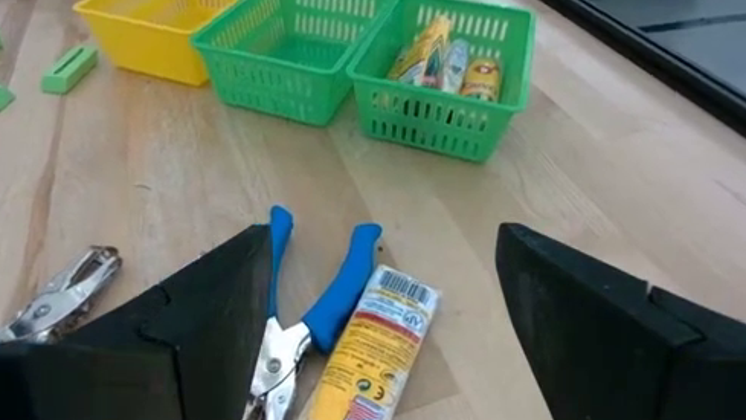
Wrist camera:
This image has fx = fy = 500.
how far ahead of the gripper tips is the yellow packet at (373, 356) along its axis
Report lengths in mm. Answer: 72
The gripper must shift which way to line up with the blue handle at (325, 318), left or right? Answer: left
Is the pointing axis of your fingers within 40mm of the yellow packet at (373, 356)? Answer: Nope
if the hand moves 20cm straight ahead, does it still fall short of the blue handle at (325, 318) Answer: Nope
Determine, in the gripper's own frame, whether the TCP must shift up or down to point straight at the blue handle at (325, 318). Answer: down
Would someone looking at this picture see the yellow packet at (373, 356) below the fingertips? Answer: Yep
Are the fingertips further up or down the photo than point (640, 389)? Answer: Up
